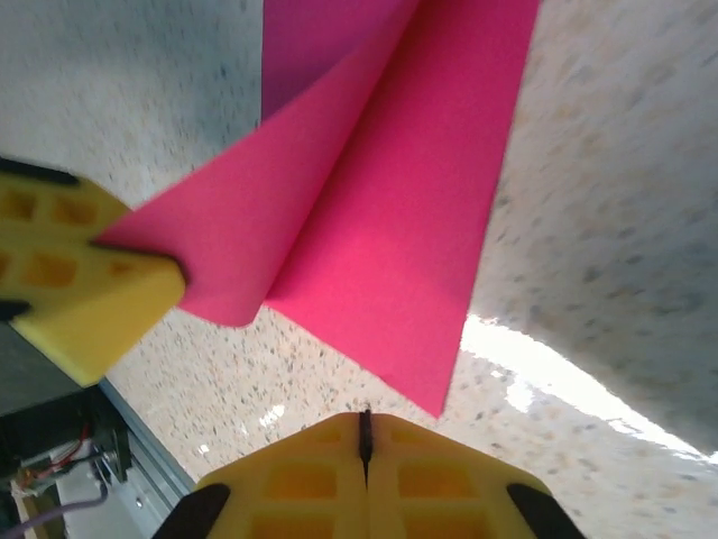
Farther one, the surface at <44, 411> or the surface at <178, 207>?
The surface at <44, 411> is the more distant one.
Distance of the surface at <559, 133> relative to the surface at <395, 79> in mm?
Somewhere around 47 mm.
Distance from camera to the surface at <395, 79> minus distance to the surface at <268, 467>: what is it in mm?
About 50 mm further away.
